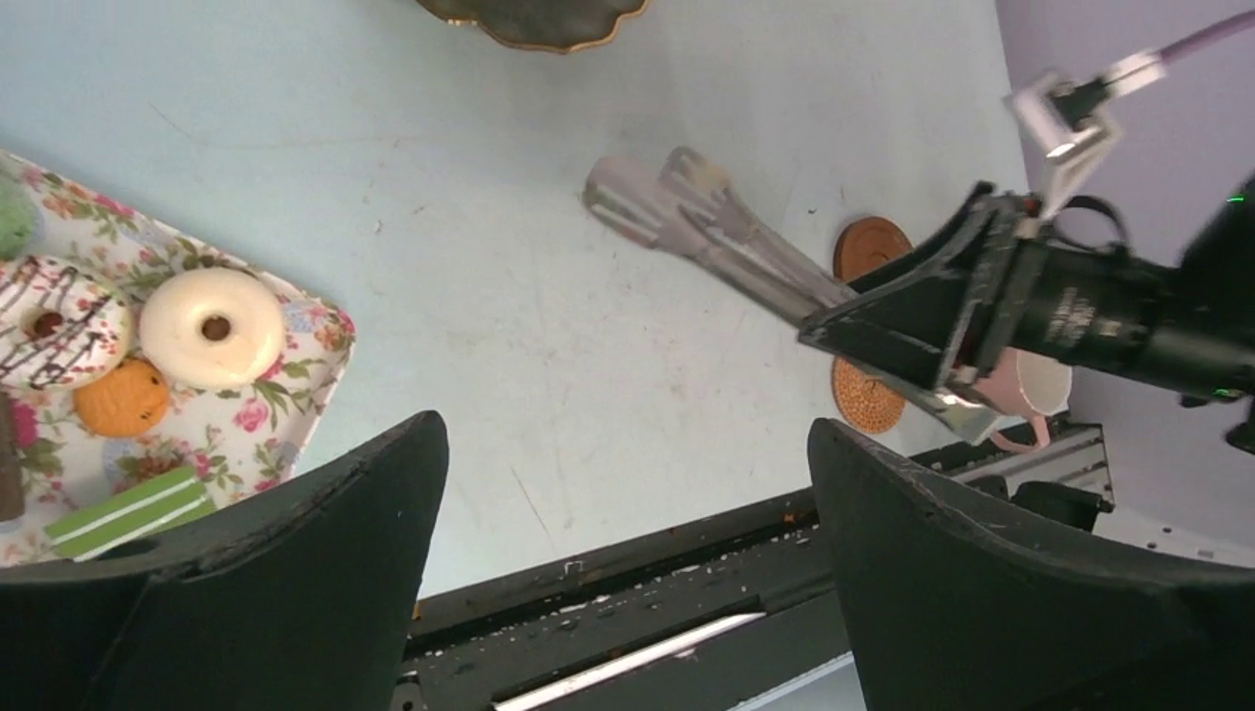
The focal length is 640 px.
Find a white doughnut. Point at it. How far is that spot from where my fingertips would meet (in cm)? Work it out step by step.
Where the fingertips would meet: pixel (621, 433), depth ≈ 14.9 cm
White doughnut: pixel (215, 296), depth ≈ 35.1 cm
Forward = object depth − fingertip depth = 35.1 − 14.9 = 20.2 cm
Right of the fingertips ≈ -22.9 cm
Down from the fingertips ≈ -5.1 cm
Straight-line distance = √(forward² + right² + down²) = √(20.2² + (-22.9)² + (-5.1)²) = 31.0 cm
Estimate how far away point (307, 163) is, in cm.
40.9
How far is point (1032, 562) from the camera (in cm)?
6.8
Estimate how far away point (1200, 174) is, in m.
0.670
